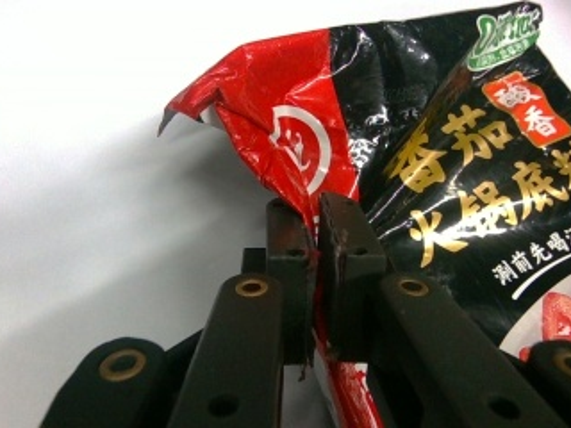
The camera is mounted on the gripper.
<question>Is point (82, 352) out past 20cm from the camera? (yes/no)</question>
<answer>No.</answer>
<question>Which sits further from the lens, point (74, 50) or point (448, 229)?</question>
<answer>Point (74, 50).</answer>
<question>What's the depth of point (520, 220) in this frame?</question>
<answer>Around 10.3cm.</answer>
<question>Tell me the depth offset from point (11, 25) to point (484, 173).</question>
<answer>Around -3.4cm.</answer>
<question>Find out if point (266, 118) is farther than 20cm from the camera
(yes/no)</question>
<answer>No.</answer>
